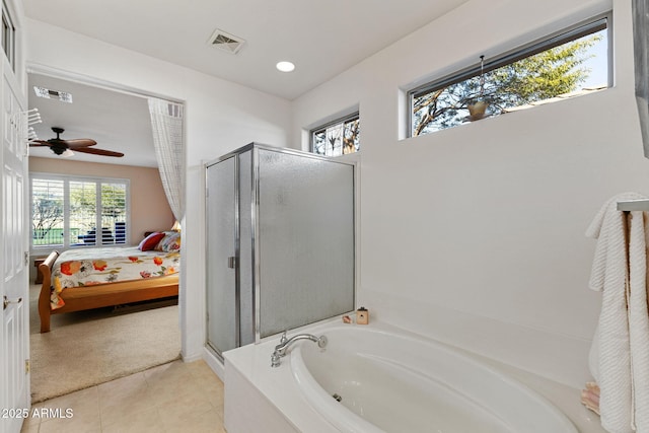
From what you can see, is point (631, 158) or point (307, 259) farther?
point (307, 259)

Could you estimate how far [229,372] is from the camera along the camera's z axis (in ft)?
5.75

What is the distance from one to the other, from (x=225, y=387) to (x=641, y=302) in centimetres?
189

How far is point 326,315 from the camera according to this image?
2.45 m

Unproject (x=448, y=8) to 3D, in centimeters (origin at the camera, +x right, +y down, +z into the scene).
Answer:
(79, -132, 192)

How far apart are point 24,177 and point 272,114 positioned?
6.72ft

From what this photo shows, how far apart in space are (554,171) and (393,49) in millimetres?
1429

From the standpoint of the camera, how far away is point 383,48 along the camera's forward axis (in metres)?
2.35

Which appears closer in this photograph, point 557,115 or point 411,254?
point 557,115

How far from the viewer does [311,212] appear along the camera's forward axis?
2.37 meters

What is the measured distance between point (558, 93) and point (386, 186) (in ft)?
3.73

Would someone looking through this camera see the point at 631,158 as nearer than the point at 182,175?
Yes

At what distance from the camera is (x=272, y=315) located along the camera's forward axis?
213 cm

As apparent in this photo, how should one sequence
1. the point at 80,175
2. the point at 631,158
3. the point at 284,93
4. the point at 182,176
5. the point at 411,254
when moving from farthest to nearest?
the point at 80,175 → the point at 284,93 → the point at 182,176 → the point at 411,254 → the point at 631,158

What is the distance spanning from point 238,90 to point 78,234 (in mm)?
5208

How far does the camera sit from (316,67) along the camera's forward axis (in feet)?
8.66

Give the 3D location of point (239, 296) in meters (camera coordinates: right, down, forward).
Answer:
(-0.62, 0.59, 2.23)

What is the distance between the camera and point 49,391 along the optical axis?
2.13 metres

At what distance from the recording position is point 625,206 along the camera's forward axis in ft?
2.03

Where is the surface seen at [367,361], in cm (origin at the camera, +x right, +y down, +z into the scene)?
(30, 101, 211)

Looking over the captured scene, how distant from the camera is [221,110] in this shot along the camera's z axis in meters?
2.83

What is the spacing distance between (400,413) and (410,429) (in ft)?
0.37

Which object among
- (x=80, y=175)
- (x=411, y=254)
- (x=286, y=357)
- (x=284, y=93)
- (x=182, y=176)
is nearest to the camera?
(x=286, y=357)
